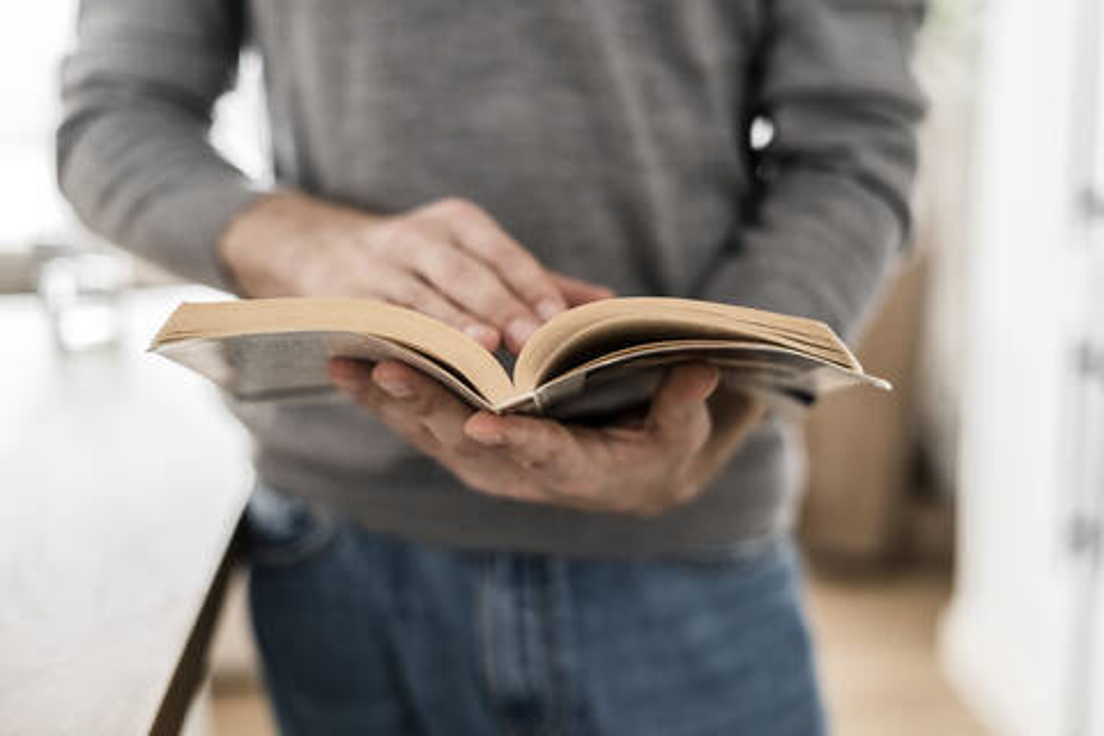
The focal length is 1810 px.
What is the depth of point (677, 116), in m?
0.788
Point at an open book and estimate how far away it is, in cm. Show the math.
Location: (543, 366)
Opposite edges: (157, 346), (888, 387)
Apparent size = sqrt((888 - 157)**2 + (387 - 346)**2) = 732 px
Actual size ~ 24.0 cm
Distance = focal length * actual size / apparent size = 1810 * 24.0 / 732 = 59.3 cm
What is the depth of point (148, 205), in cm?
76.6
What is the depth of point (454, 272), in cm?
66.4
